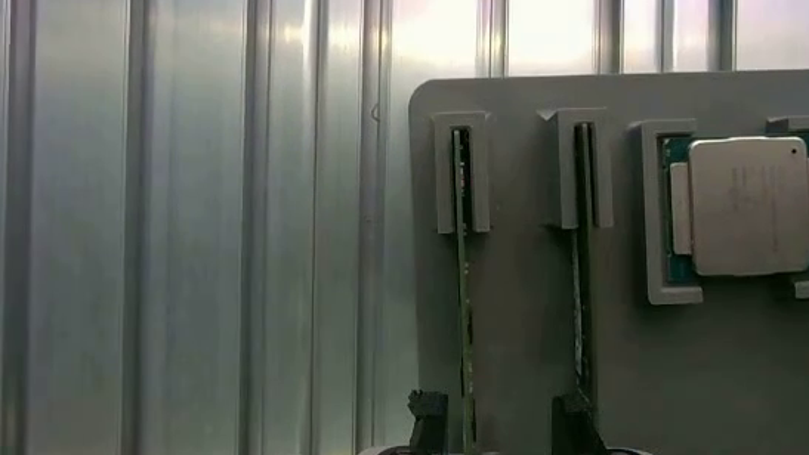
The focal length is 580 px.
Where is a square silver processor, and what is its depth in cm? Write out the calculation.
Pixel: (750, 197)
Opposite edges: (744, 137), (750, 274)
Size in the image = sqrt((750 - 744)^2 + (274 - 137)^2) = 137 px
Physical size ≈ 4.3 cm
Depth = focal length * physical size / size in the image = 580 * 4.3 / 137 = 18.2 cm
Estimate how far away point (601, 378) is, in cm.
19.2
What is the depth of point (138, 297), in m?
0.196
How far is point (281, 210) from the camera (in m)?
0.197
